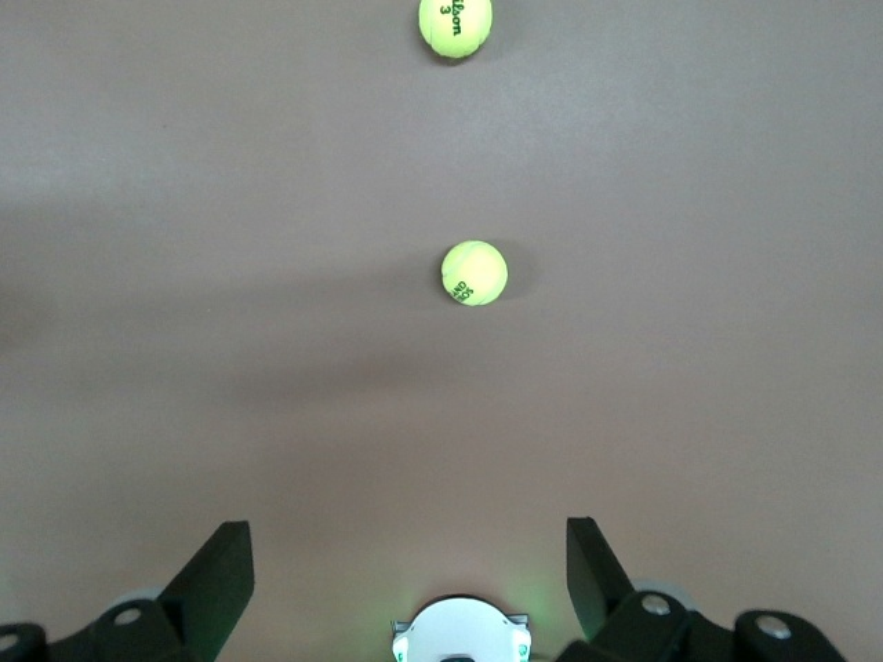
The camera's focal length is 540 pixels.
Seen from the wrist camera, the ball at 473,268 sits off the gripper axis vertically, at 8 cm up.
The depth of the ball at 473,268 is 53 cm.
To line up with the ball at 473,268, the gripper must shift right.
